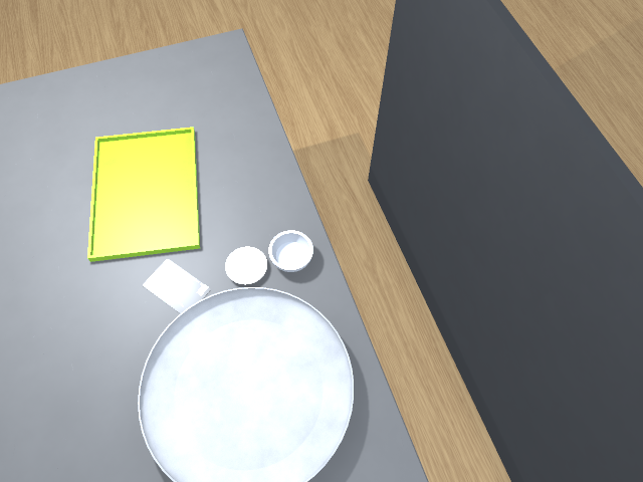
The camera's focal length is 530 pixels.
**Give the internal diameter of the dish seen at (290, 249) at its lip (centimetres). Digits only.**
5.6

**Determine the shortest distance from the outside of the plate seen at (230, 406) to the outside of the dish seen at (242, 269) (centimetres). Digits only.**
1.7

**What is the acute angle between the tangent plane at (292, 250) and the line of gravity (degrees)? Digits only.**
90

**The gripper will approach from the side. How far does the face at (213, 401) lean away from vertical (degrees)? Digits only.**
90

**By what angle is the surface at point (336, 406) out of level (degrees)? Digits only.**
20

